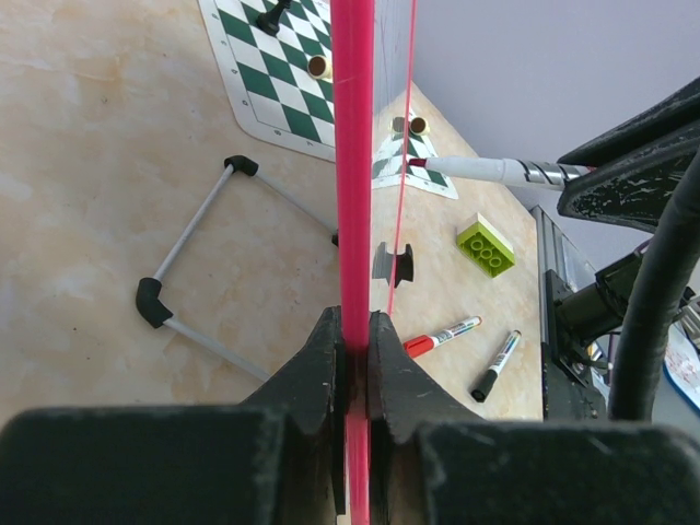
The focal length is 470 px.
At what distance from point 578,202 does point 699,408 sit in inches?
34.04

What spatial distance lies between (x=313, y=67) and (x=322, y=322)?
1.431 feet

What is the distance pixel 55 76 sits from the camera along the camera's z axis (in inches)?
10.76

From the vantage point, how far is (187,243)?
0.895 ft

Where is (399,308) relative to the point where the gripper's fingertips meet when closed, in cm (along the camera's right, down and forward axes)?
(3.9, 1.8, 23.5)

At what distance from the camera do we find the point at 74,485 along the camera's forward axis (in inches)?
1.24

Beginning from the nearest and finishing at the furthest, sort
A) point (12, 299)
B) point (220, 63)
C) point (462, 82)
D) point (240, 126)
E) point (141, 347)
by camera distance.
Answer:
point (12, 299) → point (141, 347) → point (240, 126) → point (220, 63) → point (462, 82)

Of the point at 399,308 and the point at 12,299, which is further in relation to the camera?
the point at 399,308

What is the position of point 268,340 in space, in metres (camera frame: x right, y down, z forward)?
(-0.047, 0.045, 0.275)

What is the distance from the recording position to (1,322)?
0.619 ft

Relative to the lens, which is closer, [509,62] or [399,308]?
[399,308]

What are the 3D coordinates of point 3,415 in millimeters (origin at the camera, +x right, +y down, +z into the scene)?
(-127, 56, 173)

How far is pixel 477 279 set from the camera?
1.702 ft

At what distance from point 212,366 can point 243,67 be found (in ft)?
0.95

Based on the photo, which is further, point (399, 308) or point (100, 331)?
point (399, 308)

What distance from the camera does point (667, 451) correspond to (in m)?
0.03

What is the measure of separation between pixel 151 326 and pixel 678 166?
0.760 feet

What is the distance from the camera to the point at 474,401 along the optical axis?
0.38 meters

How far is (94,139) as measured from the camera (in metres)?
0.27

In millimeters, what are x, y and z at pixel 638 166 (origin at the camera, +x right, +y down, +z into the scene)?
(102, -34, 165)

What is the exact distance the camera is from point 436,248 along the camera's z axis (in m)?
0.49

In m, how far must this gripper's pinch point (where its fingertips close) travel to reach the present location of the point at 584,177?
0.10

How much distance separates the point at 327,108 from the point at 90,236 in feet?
1.03

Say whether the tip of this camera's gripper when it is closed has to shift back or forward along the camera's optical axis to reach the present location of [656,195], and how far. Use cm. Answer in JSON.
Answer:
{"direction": "forward", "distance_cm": 2.3}

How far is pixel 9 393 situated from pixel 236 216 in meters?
0.17

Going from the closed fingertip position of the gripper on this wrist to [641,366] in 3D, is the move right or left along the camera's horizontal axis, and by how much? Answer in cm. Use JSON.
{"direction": "right", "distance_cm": 5.5}

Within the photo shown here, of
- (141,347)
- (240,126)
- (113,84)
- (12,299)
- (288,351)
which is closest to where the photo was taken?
(12,299)
